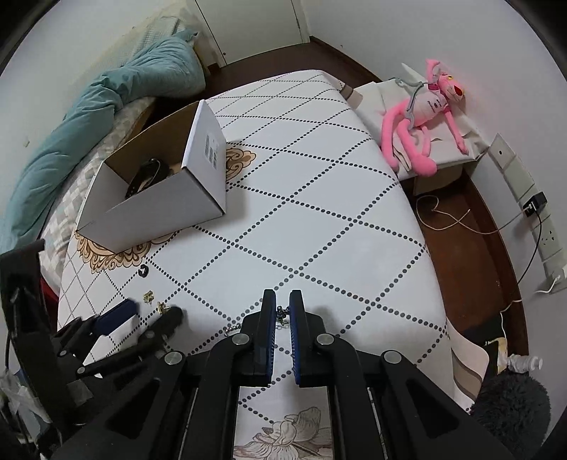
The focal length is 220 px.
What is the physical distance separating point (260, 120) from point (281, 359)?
274mm

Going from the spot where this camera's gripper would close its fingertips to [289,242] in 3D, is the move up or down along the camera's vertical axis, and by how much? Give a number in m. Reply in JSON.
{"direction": "up", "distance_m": 0.035}

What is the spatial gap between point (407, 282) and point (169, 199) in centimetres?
20.1

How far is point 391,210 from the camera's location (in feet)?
0.539

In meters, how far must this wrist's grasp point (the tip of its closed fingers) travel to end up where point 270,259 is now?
0.051

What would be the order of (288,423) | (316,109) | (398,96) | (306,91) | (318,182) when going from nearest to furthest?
(288,423)
(318,182)
(316,109)
(306,91)
(398,96)

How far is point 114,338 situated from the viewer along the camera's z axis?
179 mm

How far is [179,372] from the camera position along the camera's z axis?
0.053 meters

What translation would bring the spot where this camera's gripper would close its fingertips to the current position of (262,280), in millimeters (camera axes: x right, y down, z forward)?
(-16, -5, 40)

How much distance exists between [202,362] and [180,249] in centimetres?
16.0

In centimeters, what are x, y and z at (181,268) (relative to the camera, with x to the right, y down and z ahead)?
(-9.6, 2.6, 19.2)

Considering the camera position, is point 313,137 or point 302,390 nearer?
point 302,390

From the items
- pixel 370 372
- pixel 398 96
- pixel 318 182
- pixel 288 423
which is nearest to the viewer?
pixel 370 372

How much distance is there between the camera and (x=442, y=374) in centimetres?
10.3

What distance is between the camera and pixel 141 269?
206 mm

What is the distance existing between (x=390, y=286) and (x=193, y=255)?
0.563 ft

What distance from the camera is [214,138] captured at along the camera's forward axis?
20.7 cm

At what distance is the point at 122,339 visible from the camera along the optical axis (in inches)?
6.95

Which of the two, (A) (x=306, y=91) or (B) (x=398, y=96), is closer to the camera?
(A) (x=306, y=91)

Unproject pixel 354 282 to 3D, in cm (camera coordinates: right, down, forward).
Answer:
(5.3, 3.1, 15.1)

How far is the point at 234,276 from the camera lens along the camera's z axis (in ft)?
0.577

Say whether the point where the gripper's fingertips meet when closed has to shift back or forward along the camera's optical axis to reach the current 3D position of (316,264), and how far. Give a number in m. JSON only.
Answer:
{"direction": "forward", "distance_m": 0.035}

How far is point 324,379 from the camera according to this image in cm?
6.1

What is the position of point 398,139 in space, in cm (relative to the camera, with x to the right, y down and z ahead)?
(31.2, -26.9, 48.0)

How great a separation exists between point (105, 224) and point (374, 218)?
0.258 m

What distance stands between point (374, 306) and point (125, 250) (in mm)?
279
